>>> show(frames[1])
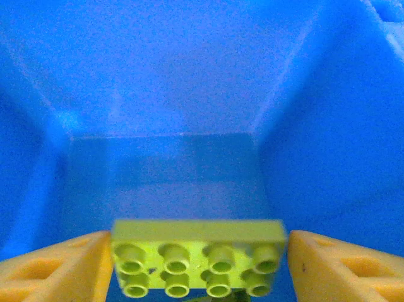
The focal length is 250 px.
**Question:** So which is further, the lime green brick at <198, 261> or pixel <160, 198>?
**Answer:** Pixel <160, 198>

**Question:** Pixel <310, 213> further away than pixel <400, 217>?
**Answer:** Yes

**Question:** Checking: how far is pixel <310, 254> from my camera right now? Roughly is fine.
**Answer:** 8 centimeters

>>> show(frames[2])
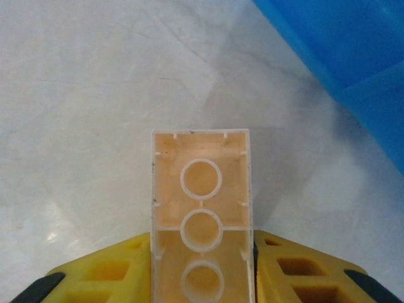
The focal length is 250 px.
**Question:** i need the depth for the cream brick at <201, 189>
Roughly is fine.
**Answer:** 9 centimeters

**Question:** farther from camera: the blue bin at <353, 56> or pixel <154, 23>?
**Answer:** Pixel <154, 23>

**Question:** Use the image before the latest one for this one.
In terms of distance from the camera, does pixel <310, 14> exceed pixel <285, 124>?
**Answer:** No

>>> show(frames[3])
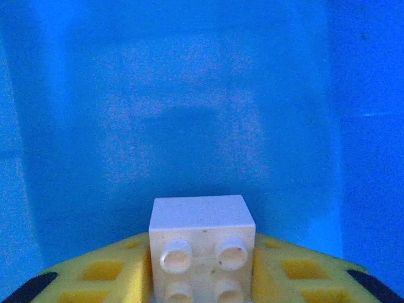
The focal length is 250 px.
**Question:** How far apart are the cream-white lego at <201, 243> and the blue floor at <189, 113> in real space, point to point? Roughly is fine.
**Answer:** 5 centimeters

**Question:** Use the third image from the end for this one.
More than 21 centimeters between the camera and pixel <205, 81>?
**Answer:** No

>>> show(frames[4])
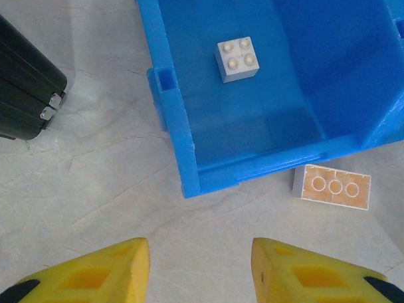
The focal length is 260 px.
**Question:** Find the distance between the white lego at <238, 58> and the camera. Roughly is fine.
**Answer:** 24 centimeters

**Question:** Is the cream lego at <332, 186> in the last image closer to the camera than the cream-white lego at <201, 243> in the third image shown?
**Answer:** No

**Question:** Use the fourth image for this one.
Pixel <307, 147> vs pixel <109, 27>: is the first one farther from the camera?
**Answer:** No

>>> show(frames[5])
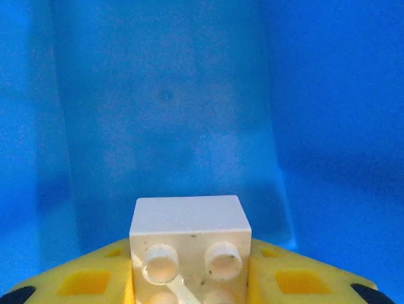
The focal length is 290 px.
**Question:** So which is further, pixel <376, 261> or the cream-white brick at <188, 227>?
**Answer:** Pixel <376, 261>

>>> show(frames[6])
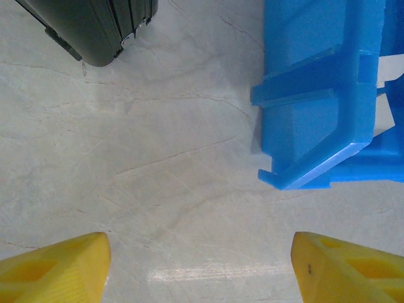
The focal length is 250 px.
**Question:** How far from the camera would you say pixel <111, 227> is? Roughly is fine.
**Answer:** 20 centimeters

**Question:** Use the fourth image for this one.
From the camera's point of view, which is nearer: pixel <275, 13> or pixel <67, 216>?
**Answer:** Pixel <67, 216>

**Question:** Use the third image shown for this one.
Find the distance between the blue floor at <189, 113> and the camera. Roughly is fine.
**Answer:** 10 centimeters

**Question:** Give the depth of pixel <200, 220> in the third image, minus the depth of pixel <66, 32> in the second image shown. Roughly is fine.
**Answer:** -4 centimeters

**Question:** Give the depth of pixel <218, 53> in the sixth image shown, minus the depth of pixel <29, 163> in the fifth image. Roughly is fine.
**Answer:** 8 centimeters

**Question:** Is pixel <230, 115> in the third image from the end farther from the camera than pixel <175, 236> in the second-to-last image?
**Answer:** Yes

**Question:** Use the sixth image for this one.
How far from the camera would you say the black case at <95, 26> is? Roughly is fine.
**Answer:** 11 centimeters

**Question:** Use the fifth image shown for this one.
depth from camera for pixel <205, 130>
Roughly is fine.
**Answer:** 17 centimeters

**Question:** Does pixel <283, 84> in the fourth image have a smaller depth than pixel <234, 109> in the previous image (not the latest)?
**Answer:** No

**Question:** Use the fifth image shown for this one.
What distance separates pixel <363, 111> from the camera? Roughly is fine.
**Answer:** 11 centimeters

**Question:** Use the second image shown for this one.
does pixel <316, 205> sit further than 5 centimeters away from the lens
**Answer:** Yes

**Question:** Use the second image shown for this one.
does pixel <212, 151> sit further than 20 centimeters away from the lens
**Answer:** No

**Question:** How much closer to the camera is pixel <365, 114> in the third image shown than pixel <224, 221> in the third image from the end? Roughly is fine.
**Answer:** 14 centimeters

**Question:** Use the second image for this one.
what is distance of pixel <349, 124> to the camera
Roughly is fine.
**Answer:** 11 centimeters

